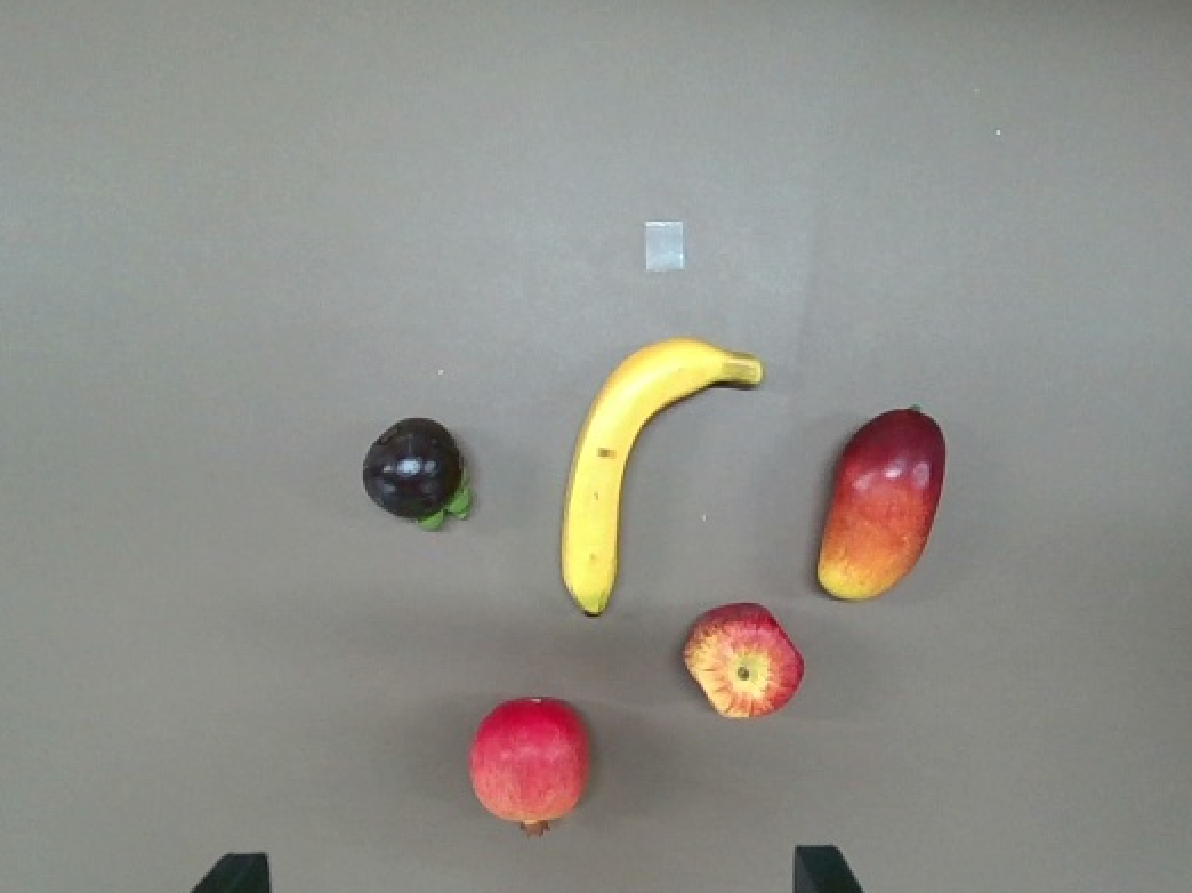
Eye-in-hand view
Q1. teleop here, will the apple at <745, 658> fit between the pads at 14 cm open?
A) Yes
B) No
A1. A)

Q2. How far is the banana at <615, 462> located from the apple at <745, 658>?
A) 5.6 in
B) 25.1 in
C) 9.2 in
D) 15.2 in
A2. A)

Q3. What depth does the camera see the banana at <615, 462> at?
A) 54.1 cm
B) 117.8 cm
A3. A)

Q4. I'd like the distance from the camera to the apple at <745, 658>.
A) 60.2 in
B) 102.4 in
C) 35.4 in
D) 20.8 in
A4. D)

